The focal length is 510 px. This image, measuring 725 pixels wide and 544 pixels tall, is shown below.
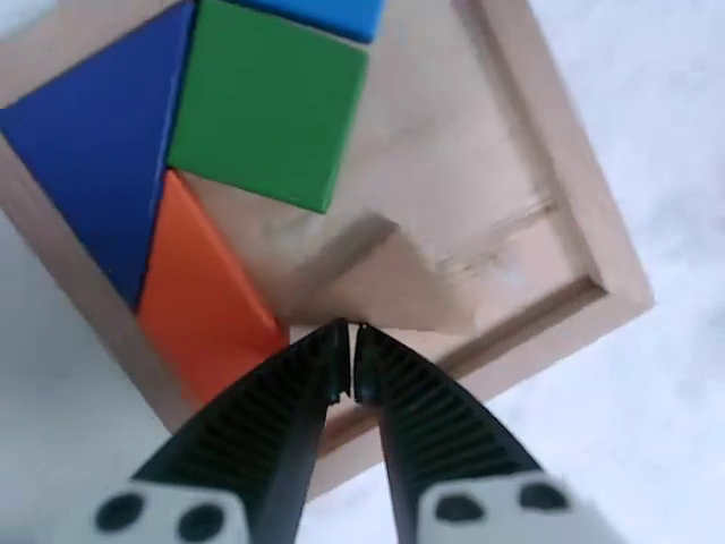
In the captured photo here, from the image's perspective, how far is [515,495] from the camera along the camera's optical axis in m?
0.074

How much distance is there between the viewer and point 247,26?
0.105m

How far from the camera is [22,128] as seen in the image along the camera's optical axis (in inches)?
4.16

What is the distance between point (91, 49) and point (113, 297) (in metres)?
0.052

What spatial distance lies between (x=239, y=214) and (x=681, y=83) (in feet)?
0.368

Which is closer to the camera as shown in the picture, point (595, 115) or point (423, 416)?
point (423, 416)

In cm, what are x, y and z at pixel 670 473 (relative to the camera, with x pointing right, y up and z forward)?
(8.6, -5.8, 14.9)

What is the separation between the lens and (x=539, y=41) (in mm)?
119

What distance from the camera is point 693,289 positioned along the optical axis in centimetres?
13.8

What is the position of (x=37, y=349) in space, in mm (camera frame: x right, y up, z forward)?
(-79, -18, 121)

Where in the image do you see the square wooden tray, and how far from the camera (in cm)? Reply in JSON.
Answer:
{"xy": [566, 227], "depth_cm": 12.8}

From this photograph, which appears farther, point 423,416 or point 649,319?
point 649,319

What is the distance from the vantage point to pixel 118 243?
0.111m

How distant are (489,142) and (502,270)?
0.032 meters

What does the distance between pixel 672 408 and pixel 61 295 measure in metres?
0.162

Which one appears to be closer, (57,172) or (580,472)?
(57,172)

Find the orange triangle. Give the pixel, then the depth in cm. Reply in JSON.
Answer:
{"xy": [205, 307], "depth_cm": 11.6}

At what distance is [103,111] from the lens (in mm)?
106

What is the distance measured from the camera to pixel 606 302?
132 mm
